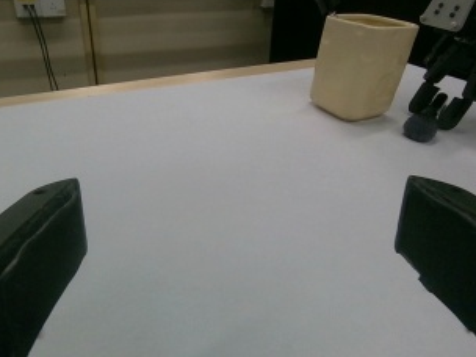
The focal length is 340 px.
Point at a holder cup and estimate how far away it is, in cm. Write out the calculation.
Pixel: (362, 63)
Edge pixels: (318, 56), (401, 77)
Apparent span = sqrt((401 - 318)^2 + (77 - 56)^2) = 86 px
Real span ≈ 9.8 cm
Distance from the camera = focal length * real span / apparent span = 340 * 9.8 / 86 = 38.7 cm
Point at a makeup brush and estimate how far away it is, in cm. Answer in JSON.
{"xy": [420, 126], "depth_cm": 37.0}
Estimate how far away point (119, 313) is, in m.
0.18
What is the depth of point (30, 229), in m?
0.07
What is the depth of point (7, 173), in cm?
28.6
